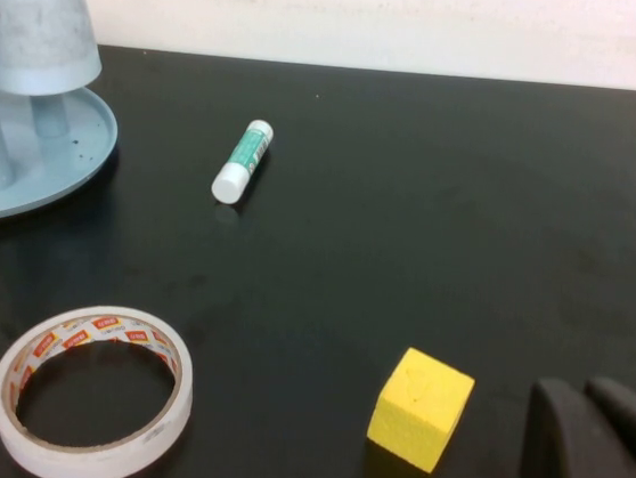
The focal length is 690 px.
Let me know whether the spot at pixel (x=259, y=231) is farther from the camera than 10 inches. Reply YES or NO.

YES

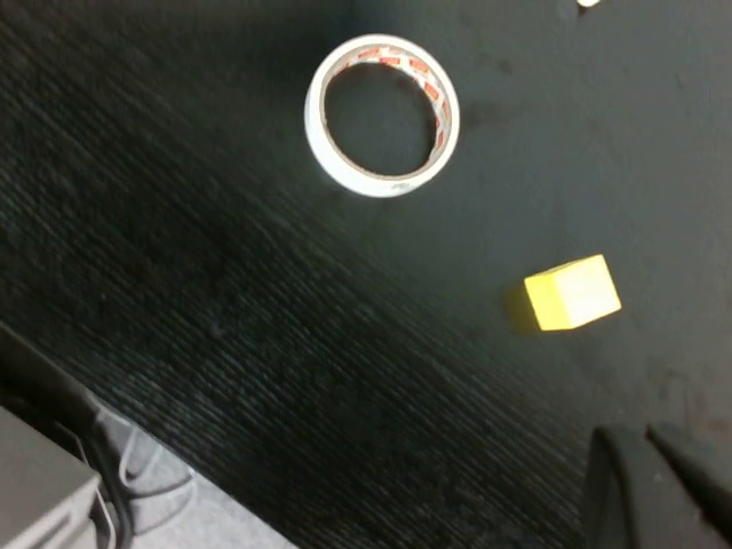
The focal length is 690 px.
Let me know whether the spot at pixel (x=715, y=110) is farther from the camera than 13 inches. Reply YES or NO.

YES

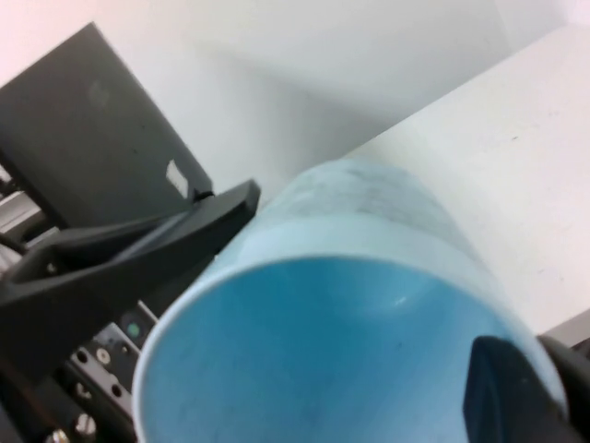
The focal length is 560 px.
Let me know whether the spot at pixel (x=170, y=59) is farther from the camera than 20 inches. Reply YES or NO.

YES

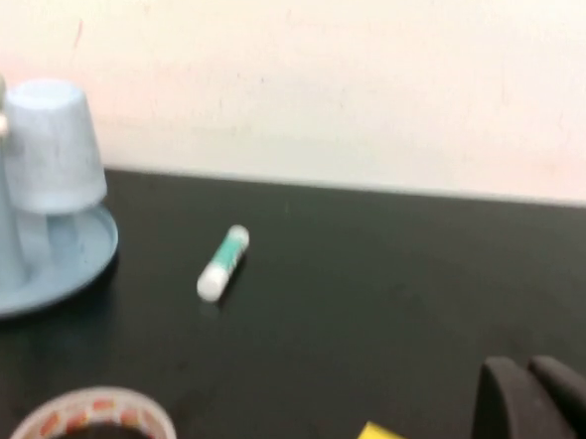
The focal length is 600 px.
Let me know whether the spot at pixel (x=11, y=121) is farther from the camera than 40 inches. Reply YES or NO.

NO

